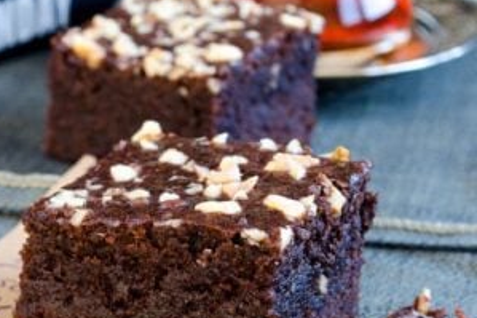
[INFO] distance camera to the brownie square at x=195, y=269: 349 millimetres
